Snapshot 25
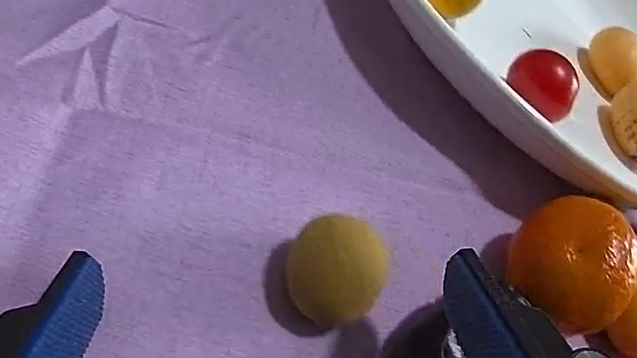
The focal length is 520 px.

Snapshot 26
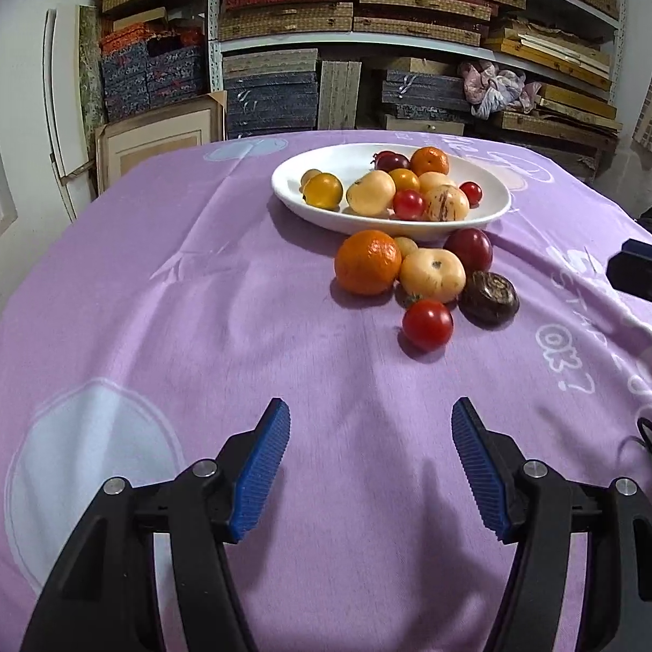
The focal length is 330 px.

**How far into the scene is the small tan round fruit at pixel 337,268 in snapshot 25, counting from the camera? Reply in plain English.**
About 0.127m.

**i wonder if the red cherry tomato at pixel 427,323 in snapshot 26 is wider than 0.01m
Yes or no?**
yes

